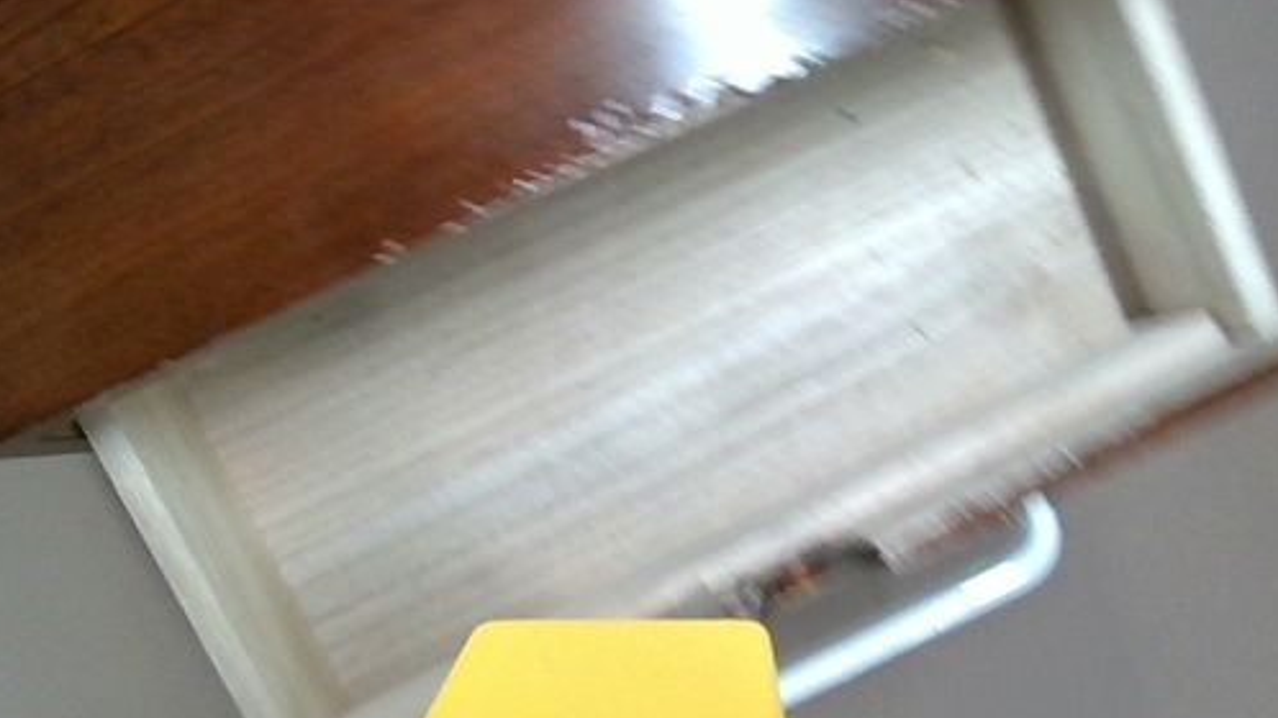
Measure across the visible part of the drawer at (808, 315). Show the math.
True size ≈ 32.2 cm
Edges: (184, 606), (1210, 129)
Size in the image = sqrt((1210 - 184)^2 + (606 - 129)^2) = 1131 px
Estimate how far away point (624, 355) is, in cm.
32.6
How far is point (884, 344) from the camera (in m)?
0.331
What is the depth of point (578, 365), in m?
0.325
